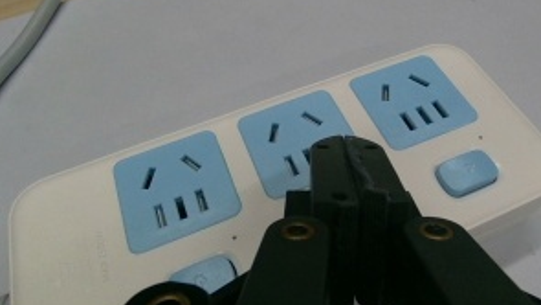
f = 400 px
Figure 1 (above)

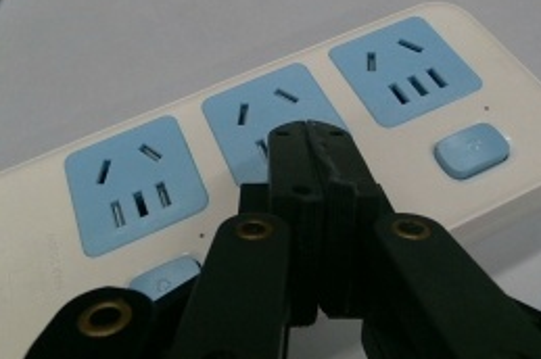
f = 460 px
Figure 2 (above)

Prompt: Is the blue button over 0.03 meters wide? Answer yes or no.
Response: no

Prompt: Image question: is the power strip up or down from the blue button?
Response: down

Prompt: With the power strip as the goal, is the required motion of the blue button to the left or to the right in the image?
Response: left

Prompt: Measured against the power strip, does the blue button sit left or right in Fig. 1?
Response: right

